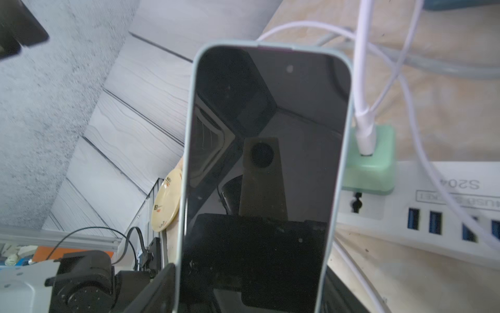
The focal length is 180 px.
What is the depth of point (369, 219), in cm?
11.9
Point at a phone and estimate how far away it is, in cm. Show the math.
Pixel: (265, 162)
Edges: (183, 173), (340, 188)
Apparent size = sqrt((340 - 183)^2 + (188 - 173)^2) = 158 px
Real size: about 6.5 cm
Depth = focal length * real size / apparent size = 180 * 6.5 / 158 = 7.4 cm
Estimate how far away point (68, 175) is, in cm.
48.0
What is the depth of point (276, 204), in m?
0.074
